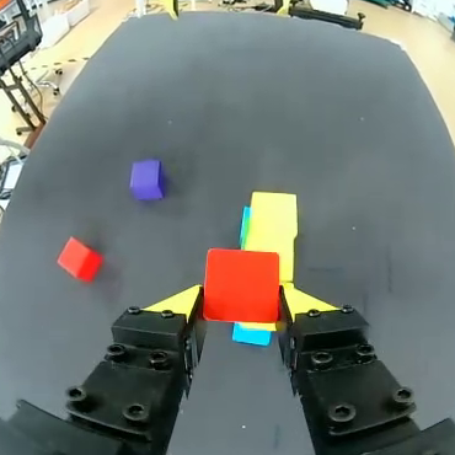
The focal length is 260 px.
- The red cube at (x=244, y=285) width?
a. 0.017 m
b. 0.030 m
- b. 0.030 m
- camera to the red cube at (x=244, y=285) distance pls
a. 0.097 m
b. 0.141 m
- a. 0.097 m
